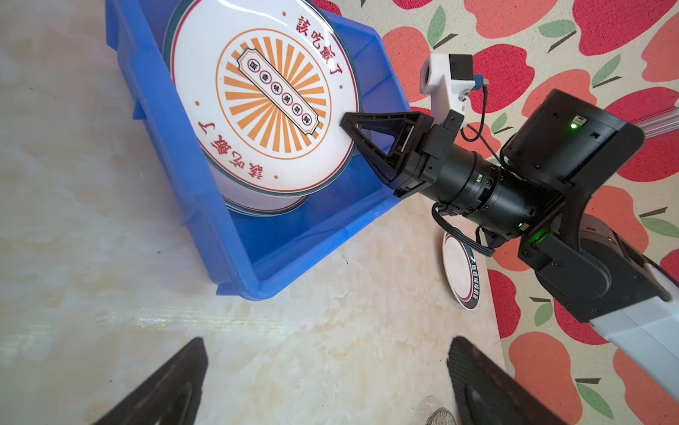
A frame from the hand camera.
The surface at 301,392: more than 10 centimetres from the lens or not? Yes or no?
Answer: Yes
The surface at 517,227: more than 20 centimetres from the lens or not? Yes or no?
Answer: Yes
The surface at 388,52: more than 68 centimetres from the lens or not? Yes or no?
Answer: No
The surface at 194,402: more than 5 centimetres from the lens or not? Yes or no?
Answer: Yes
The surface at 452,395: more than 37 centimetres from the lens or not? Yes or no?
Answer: Yes
